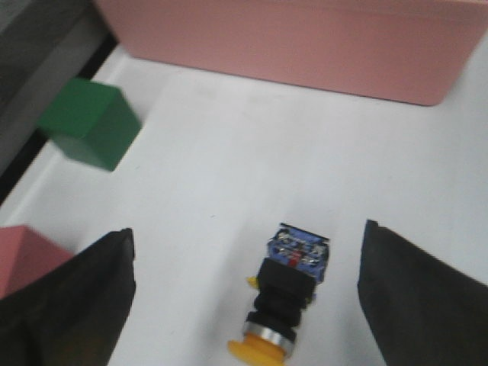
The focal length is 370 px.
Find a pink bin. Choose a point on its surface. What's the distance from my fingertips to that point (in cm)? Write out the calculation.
Where the fingertips would meet: at (243, 274), depth ≈ 11.6 cm
Pink bin: at (397, 49), depth ≈ 24.3 cm
Ahead = object depth - fingertip depth = 24.3 - 11.6 = 12.7 cm
Right of the fingertips ≈ 9.8 cm
Down from the fingertips ≈ -10.8 cm
Total distance = sqrt(ahead^2 + right^2 + down^2) = sqrt(12.7^2 + 9.8^2 + (-10.8)^2) = 19.3 cm
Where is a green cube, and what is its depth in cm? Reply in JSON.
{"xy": [90, 121], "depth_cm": 26.8}
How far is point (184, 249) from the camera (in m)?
0.256
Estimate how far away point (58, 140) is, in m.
0.287
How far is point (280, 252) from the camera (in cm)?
21.7
